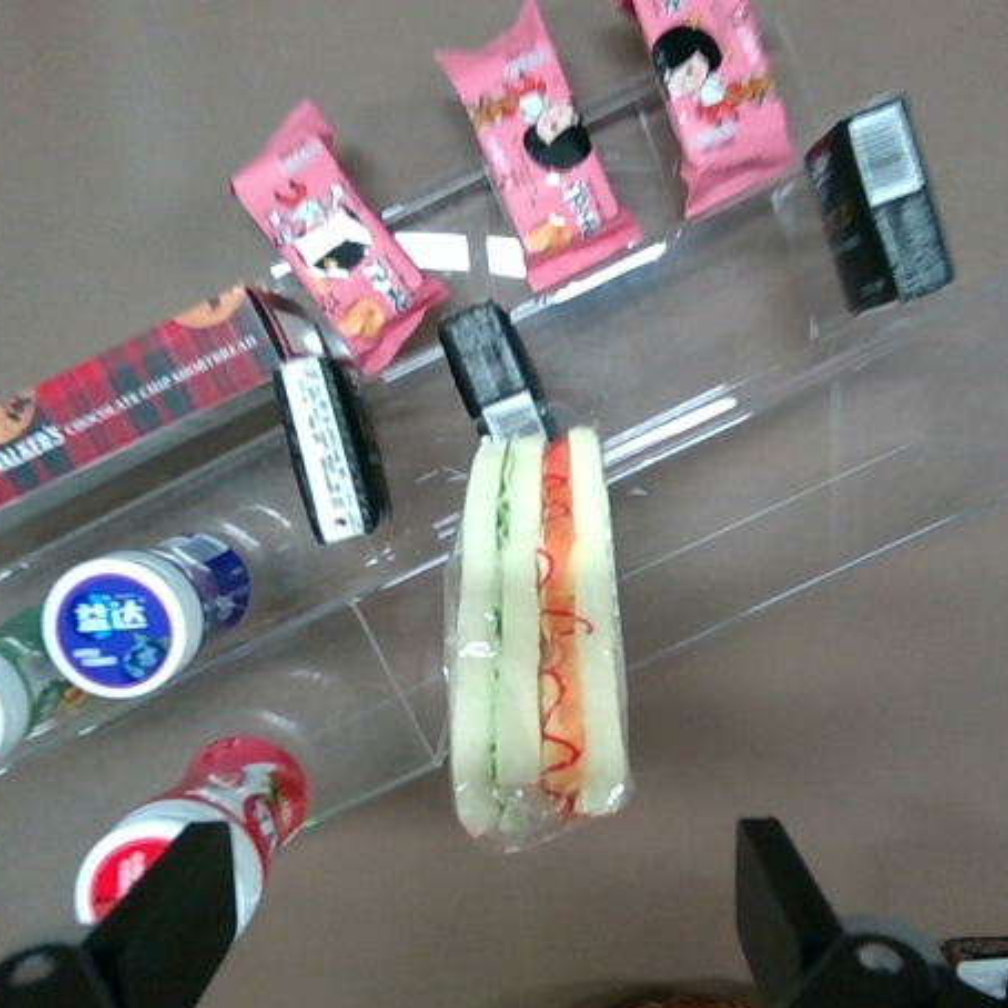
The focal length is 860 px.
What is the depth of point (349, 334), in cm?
40.8
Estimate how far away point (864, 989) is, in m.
0.090
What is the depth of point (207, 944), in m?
0.128
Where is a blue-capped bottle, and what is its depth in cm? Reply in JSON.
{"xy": [129, 616], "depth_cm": 31.8}
